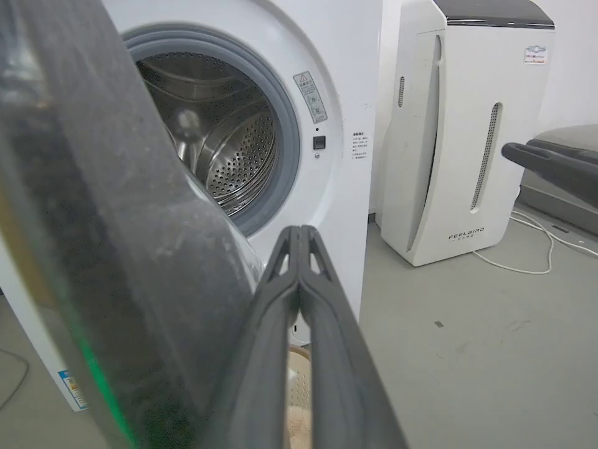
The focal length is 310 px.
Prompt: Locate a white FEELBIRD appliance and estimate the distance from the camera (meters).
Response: (458, 136), 0.775 m

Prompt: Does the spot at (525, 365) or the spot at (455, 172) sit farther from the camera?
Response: That would be the spot at (455, 172).

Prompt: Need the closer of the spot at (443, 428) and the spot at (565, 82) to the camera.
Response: The spot at (443, 428) is nearer.

